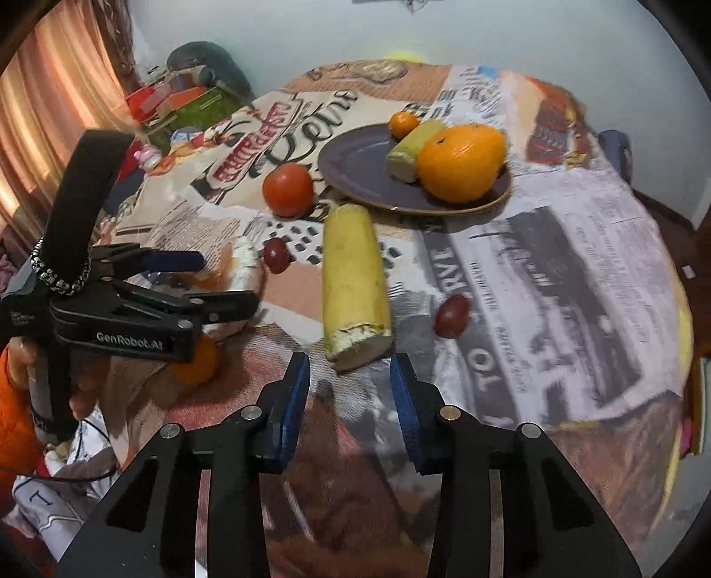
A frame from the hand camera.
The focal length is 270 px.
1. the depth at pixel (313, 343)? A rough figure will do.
Roughly 6in.
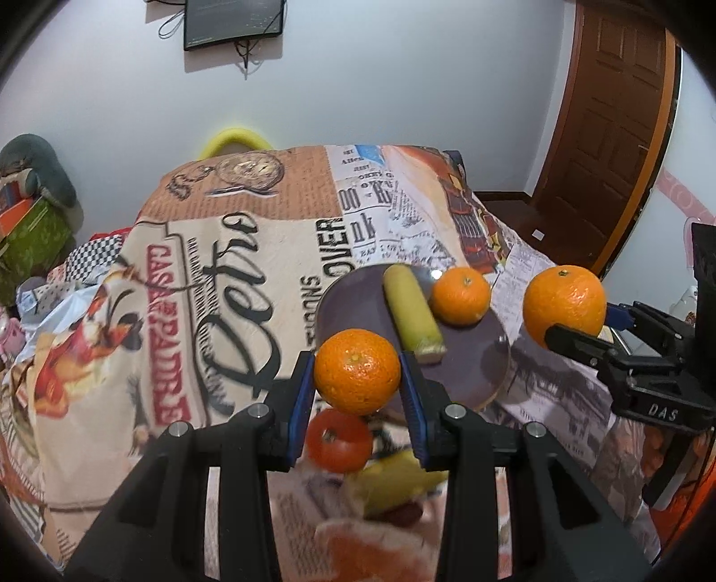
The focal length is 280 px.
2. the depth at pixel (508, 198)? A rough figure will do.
Roughly 74in.
